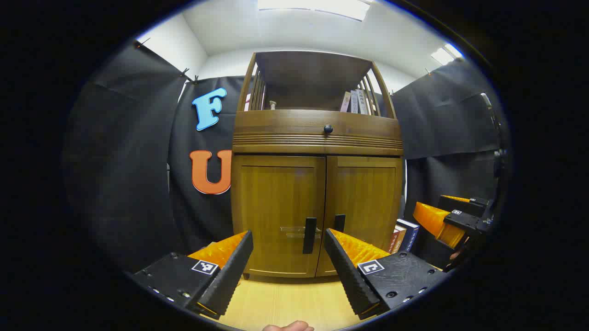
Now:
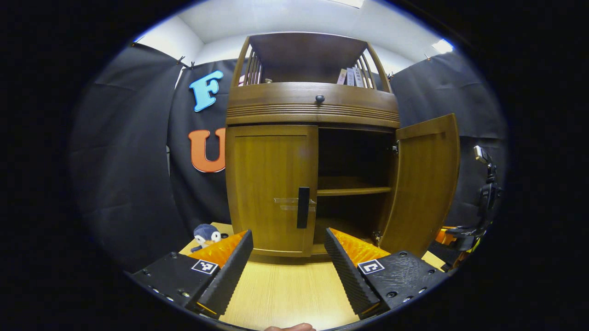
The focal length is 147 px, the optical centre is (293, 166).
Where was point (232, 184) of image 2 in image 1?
[238, 211]
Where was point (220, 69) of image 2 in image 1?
[224, 86]
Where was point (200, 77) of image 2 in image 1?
[203, 94]
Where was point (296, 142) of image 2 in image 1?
[303, 173]
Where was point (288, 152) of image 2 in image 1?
[296, 183]
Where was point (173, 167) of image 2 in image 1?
[173, 185]
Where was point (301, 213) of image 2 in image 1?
[307, 240]
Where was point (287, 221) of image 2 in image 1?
[293, 247]
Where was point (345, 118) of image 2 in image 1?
[352, 149]
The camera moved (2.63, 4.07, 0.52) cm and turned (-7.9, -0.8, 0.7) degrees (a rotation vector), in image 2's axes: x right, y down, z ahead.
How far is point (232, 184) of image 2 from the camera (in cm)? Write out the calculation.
Same point in image 1: (238, 211)
Lens distortion: too large to triangulate
Depth by eye ~ 41.3 cm
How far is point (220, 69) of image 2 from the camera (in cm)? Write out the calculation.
Same point in image 1: (224, 86)
Lens distortion: too large to triangulate
Depth by eye ~ 76.3 cm
